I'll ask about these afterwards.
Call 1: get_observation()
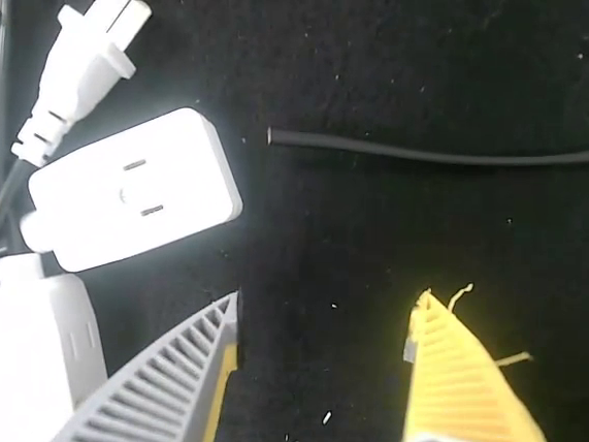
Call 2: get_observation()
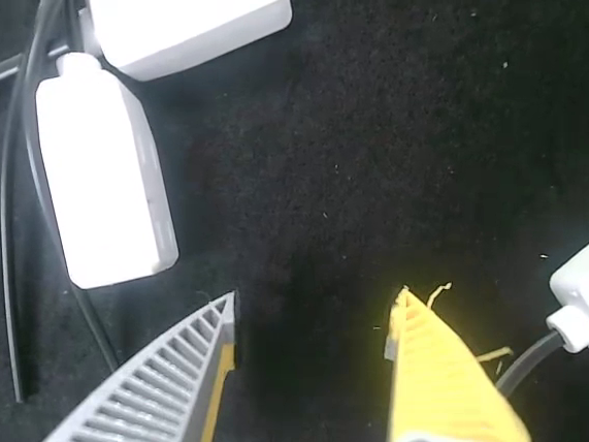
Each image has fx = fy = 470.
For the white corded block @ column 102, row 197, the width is 2.8 cm.
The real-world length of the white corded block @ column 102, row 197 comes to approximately 5.9 cm.
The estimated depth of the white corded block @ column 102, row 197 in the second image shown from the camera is 10.9 cm.
